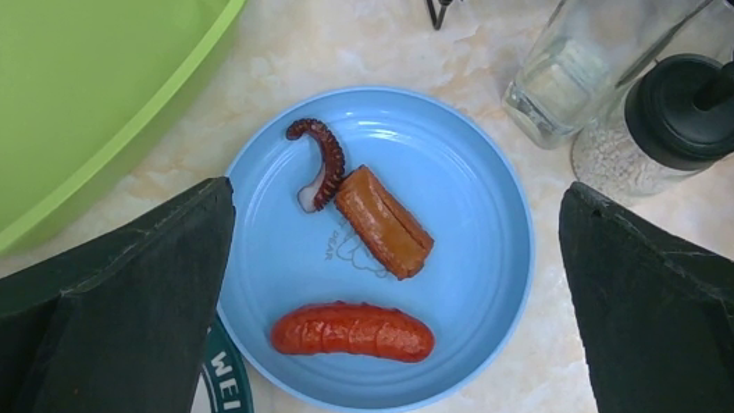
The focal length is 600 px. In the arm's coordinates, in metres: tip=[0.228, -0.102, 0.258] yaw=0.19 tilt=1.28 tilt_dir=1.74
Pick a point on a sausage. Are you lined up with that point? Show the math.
Sausage: pixel (362, 328)
Where the gripper would land if lowered straight down: (367, 302)
Offset right in the image ≈ -0.003 m
Offset up in the image ≈ -0.015 m
Image right, in the arm's axes = (cos(yaw), sin(yaw)) = (cos(0.19), sin(0.19)) = (0.982, 0.189)
Image up, in the arm's axes = (-sin(yaw), cos(yaw)) = (-0.189, 0.982)
Move = offset right * image right + offset up * image up = -0.003 * (0.982, 0.189) + (-0.015) * (-0.189, 0.982) = (0.000, -0.015) m
New position = tip + move = (0.228, -0.102) + (0.000, -0.015) = (0.228, -0.117) m
Distance to move = sqrt(0.000^2 + (-0.015)^2) = 0.015 m
Lined up (within 0.02 m)? 0.015 < 0.02, so yes
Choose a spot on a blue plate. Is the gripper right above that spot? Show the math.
Blue plate: pixel (300, 259)
Where the gripper would land if lowered straight down: (367, 302)
Offset right in the image ≈ -0.042 m
Offset up in the image ≈ 0.027 m
Image right, in the arm's axes = (cos(yaw), sin(yaw)) = (cos(0.19), sin(0.19)) = (0.982, 0.189)
Image up, in the arm's axes = (-sin(yaw), cos(yaw)) = (-0.189, 0.982)
Move = offset right * image right + offset up * image up = -0.042 * (0.982, 0.189) + 0.027 * (-0.189, 0.982) = (-0.046, 0.019) m
New position = tip + move = (0.228, -0.102) + (-0.046, 0.019) = (0.182, -0.083) m
Distance to move = sqrt((-0.046)^2 + 0.019^2) = 0.050 m
Lined up (within 0.02 m)? 0.050 >= 0.02, so no
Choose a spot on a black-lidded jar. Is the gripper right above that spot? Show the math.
Black-lidded jar: pixel (677, 123)
Where the gripper would land if lowered straight down: (367, 302)
Offset right in the image ≈ 0.159 m
Offset up in the image ≈ 0.082 m
Image right, in the arm's axes = (cos(yaw), sin(yaw)) = (cos(0.19), sin(0.19)) = (0.982, 0.189)
Image up, in the arm's axes = (-sin(yaw), cos(yaw)) = (-0.189, 0.982)
Move = offset right * image right + offset up * image up = 0.159 * (0.982, 0.189) + 0.082 * (-0.189, 0.982) = (0.141, 0.111) m
New position = tip + move = (0.228, -0.102) + (0.141, 0.111) = (0.369, 0.009) m
Distance to move = sqrt(0.141^2 + 0.111^2) = 0.179 m
Lined up (within 0.02 m)? 0.179 >= 0.02, so no
